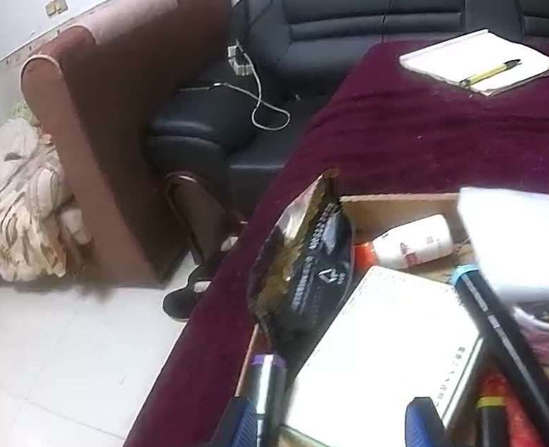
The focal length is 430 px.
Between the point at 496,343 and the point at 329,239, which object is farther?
the point at 329,239

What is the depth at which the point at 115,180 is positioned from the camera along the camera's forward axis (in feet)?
4.116

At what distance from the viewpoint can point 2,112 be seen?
257.1cm

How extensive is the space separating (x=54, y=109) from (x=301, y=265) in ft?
3.702

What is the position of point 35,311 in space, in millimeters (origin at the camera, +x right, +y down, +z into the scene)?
(-1067, 337, 1680)

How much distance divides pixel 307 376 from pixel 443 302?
0.074 m

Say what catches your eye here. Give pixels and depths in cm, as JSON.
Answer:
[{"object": "dark snack bag", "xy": [304, 257], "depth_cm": 24.1}, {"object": "white bottle", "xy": [414, 240], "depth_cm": 25.9}, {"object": "white flat box", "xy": [390, 362], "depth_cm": 17.5}, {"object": "black sofa", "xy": [403, 3], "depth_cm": 128.6}]

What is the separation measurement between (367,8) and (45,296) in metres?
1.728

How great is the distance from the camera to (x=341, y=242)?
25.1 cm

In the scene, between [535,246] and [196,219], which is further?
[196,219]

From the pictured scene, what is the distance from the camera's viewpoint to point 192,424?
222 millimetres

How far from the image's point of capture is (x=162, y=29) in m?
1.338

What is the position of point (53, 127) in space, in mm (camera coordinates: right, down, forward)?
(-651, -300, 1142)

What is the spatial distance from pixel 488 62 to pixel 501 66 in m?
0.022

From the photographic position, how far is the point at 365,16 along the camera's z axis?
4.451 feet

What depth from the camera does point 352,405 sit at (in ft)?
0.539

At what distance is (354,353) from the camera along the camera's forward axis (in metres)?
0.184

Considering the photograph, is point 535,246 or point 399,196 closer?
point 535,246
